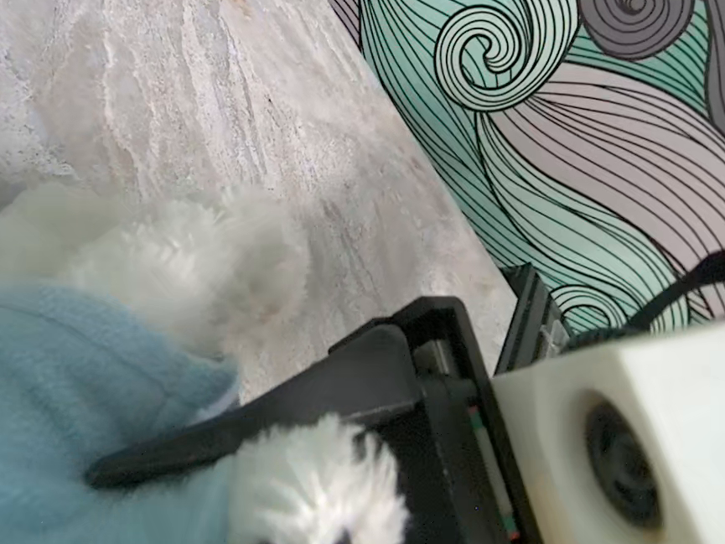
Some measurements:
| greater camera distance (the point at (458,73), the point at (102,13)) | point at (458,73) |
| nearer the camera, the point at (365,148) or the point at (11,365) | point at (11,365) |
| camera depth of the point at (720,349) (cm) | 8.8 |
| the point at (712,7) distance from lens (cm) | 54.4 |
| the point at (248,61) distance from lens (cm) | 44.3 |
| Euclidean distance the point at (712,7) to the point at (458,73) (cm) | 23.6 |
